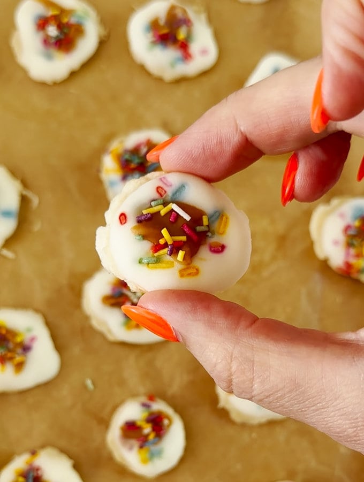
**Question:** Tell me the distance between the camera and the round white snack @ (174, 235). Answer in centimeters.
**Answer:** 22.4 centimetres.

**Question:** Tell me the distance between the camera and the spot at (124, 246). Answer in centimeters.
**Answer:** 22.9 centimetres.

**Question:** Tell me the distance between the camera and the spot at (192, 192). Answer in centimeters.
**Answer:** 23.5 centimetres.

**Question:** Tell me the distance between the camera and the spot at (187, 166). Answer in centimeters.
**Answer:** 24.9 centimetres.

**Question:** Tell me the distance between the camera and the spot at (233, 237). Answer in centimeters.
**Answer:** 23.2 centimetres.

